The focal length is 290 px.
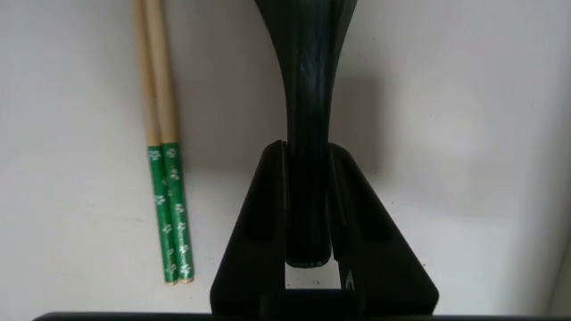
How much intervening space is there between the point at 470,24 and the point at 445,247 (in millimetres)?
120

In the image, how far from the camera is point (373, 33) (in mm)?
143

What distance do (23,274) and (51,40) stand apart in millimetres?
133

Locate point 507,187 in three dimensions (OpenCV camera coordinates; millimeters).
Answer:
(123, 16, 159)

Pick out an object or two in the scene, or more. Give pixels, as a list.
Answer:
- black spoon (303,72)

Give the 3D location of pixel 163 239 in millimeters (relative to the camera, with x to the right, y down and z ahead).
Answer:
(-65, 44, 159)

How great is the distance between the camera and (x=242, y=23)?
0.465 feet

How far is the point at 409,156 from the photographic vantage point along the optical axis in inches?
6.14

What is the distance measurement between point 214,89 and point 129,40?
4.4cm

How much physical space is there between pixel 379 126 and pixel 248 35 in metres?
0.081

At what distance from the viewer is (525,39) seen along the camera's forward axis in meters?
0.143

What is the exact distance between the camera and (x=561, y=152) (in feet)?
0.492

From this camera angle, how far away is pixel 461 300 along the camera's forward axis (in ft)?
0.575

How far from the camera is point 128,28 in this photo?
0.136m

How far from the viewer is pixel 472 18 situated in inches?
5.62
